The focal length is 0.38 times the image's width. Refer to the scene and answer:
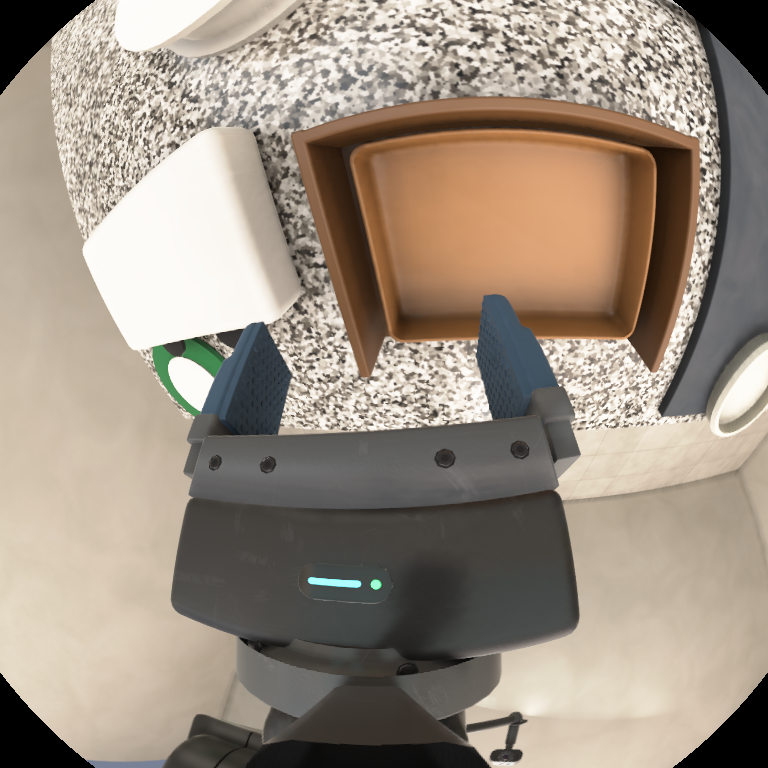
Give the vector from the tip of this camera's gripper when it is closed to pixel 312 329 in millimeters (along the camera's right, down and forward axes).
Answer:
(-60, -28, 122)

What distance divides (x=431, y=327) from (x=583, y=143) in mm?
164

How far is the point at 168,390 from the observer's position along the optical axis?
369mm

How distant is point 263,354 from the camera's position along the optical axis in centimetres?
11.9

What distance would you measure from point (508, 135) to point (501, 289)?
4.16 inches

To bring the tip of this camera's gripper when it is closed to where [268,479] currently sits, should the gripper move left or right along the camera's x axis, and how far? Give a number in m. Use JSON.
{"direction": "left", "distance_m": 0.024}

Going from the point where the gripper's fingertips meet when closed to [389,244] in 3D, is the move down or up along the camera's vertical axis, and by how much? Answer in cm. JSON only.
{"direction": "up", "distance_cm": 7.3}

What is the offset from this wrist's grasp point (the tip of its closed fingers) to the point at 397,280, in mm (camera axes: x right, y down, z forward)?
(14, -53, 67)

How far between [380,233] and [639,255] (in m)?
0.173

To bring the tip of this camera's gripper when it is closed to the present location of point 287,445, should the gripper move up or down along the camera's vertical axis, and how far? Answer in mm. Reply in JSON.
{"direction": "down", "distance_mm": 37}

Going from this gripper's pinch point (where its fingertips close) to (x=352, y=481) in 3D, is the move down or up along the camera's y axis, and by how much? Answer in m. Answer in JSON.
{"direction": "down", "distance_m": 0.043}

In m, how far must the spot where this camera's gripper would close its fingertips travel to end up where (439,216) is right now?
0.099

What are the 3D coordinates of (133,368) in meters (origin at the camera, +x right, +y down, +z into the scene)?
(-1.140, -0.071, 0.970)

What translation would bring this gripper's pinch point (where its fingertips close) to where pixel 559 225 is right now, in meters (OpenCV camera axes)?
(0.117, -0.081, 0.014)

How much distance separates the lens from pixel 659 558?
1.129 metres

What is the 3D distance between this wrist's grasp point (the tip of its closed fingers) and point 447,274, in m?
0.092

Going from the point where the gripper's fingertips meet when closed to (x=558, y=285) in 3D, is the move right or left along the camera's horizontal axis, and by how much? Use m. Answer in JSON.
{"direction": "right", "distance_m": 0.127}

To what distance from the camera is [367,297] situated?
7.59 inches

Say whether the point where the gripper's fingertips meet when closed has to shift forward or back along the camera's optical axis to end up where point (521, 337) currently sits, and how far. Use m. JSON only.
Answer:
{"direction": "back", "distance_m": 0.039}

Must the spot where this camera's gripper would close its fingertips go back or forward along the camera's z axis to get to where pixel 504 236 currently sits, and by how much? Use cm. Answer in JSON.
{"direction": "forward", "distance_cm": 3.0}
